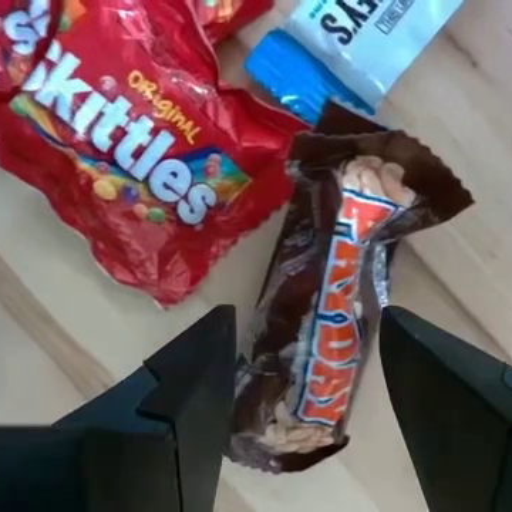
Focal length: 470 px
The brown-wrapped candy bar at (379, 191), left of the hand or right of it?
right

